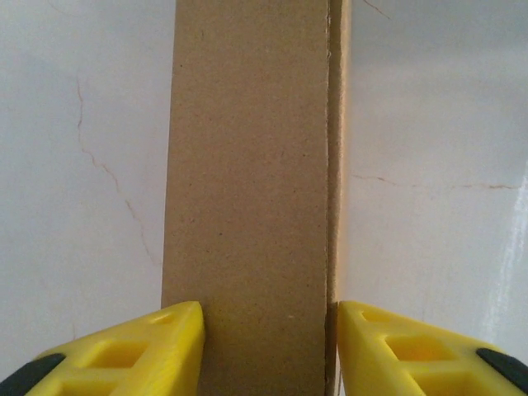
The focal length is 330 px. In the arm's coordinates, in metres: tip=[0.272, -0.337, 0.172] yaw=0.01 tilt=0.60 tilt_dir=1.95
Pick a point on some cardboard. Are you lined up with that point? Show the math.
Cardboard: pixel (252, 214)
Where the gripper would land if lowered straight down: (269, 318)
Gap right in the picture: about -0.004 m
Gap up in the picture: about 0.030 m
Picture right, in the arm's axes = (cos(yaw), sin(yaw)) = (cos(0.01), sin(0.01)) = (1.000, 0.010)
Picture up, in the arm's axes = (-sin(yaw), cos(yaw)) = (-0.010, 1.000)
Move = gap right * picture right + gap up * picture up = -0.004 * (1.000, 0.010) + 0.030 * (-0.010, 1.000) = (-0.004, 0.030) m
Goal = tip + move = (0.272, -0.337) + (-0.004, 0.030) = (0.268, -0.307) m
Distance to move = sqrt((-0.004)^2 + 0.030^2) = 0.030 m
Lined up (within 0.02 m)? 0.030 >= 0.02, so no
